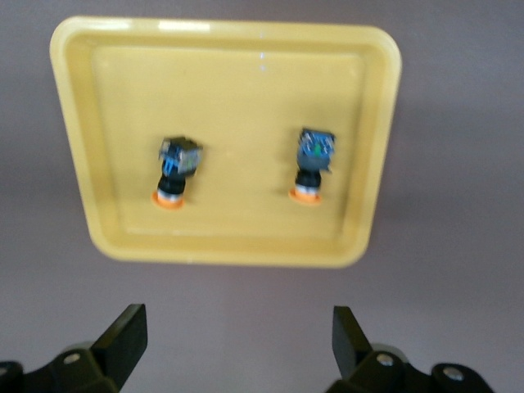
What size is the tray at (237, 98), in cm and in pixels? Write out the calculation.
Physical size ≈ 33.8 cm
Edges: (68, 137), (386, 148)
Apparent size = √((386 − 68)² + (148 − 137)²) = 318 px
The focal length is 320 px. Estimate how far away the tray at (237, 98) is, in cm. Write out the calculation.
Depth = focal length × physical size / apparent size = 320 × 33.8 / 318 = 34.0 cm
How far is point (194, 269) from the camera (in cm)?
42.8
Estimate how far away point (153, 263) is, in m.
0.42
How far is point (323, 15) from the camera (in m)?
0.31
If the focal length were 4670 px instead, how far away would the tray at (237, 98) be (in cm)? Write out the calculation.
Depth = focal length × physical size / apparent size = 4670 × 33.8 / 318 = 496.4 cm
